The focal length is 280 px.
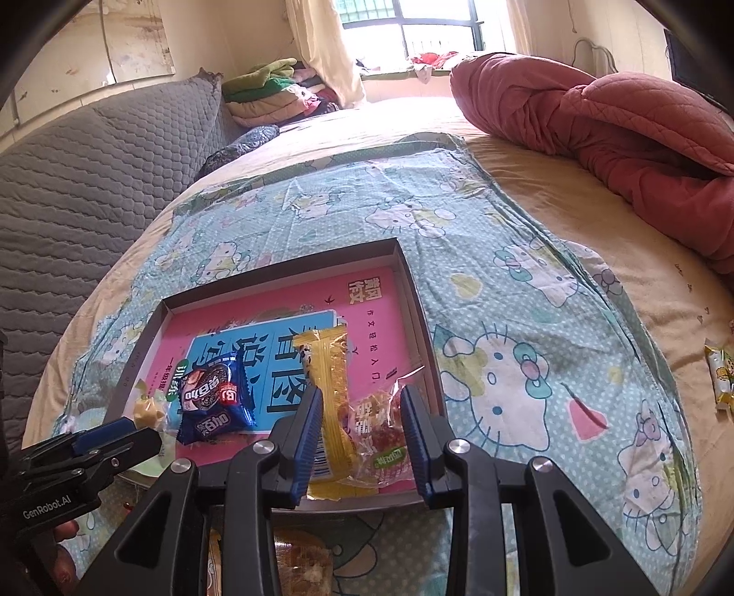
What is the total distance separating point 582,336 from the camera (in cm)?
18.4

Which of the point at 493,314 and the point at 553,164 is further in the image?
the point at 553,164

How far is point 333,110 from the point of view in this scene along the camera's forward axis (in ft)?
4.710

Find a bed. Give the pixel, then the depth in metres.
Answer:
(573,193), 0.338 metres

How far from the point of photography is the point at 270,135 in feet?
3.577

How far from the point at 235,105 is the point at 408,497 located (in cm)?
196.9

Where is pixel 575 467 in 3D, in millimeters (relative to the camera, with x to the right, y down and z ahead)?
(131, 91, 119)

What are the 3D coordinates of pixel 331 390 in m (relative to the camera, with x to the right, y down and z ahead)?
(-0.019, 0.040, 0.160)

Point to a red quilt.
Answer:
(619, 128)

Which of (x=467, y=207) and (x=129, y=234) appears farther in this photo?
(x=129, y=234)

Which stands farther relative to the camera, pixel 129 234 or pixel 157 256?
pixel 129 234

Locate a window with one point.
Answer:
(413, 27)

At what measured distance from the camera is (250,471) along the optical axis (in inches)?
2.51

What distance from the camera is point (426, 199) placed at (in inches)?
14.80

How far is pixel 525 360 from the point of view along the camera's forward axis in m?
0.188

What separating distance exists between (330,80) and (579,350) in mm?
2503

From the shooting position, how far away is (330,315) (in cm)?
25.2

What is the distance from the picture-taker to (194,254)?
419 millimetres

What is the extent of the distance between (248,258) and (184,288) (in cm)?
11.2

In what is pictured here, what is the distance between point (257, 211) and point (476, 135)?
1.971 ft

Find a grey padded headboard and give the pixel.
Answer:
[92, 174]

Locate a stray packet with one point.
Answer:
[720, 378]
